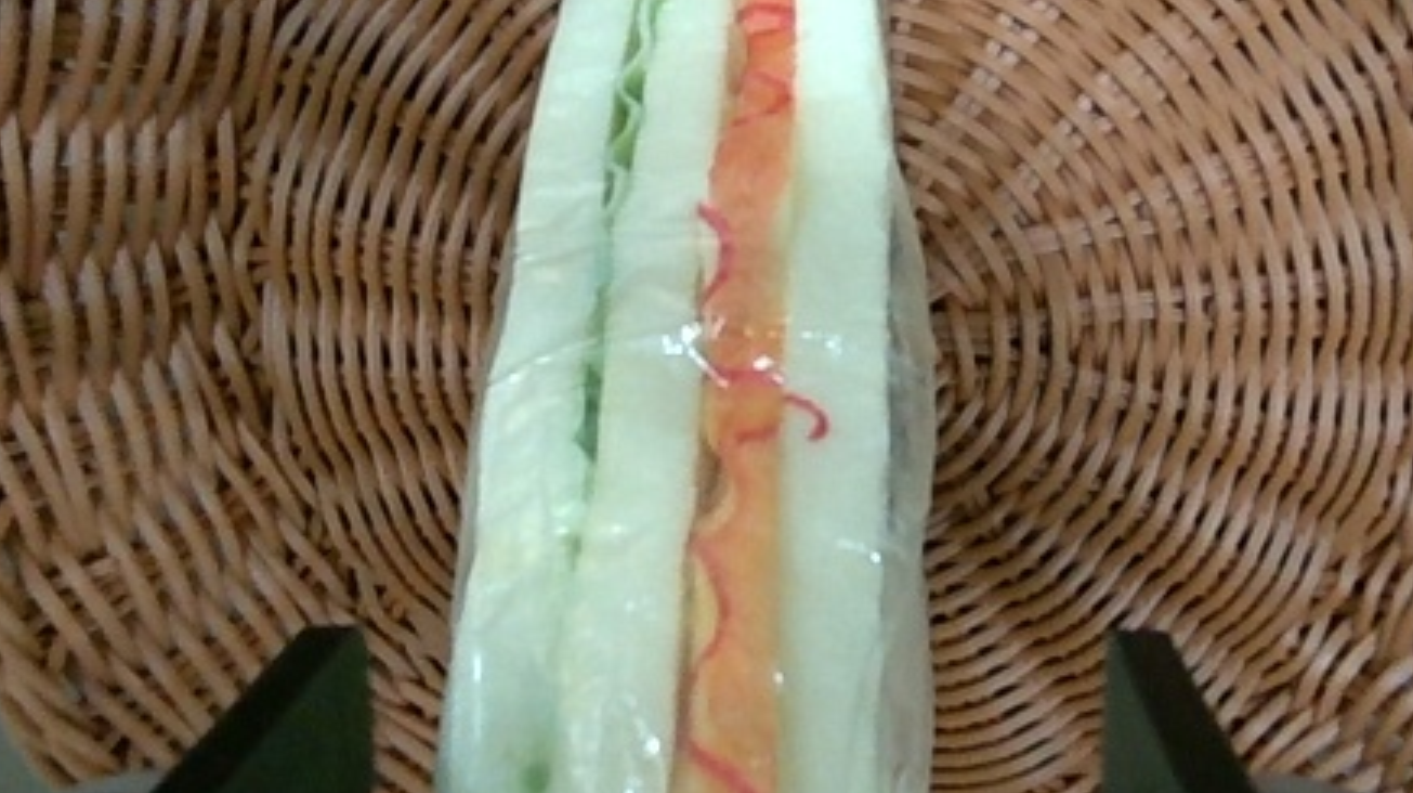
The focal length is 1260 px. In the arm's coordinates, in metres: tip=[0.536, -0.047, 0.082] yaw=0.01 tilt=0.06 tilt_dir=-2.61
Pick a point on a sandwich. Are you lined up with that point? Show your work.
Sandwich: pixel (700, 489)
Spot straight below the gripper: (746, 651)
Error right in the picture ≈ -0.003 m
Error up in the picture ≈ 0.028 m
Picture right, in the arm's axes = (cos(yaw), sin(yaw)) = (cos(0.01), sin(0.01)) = (1.000, 0.010)
Picture up, in the arm's axes = (-sin(yaw), cos(yaw)) = (-0.010, 1.000)
Move = error right × picture right + error up × picture up = -0.003 × (1.000, 0.010) + 0.028 × (-0.010, 1.000) = (-0.003, 0.028) m
Goal = tip + move = (0.536, -0.047) + (-0.003, 0.028) = (0.533, -0.019) m
Length of the move = √((-0.003)² + 0.028²) = 0.028 m
Lined up (within 0.02 m)? 0.028 ≥ 0.02, so no
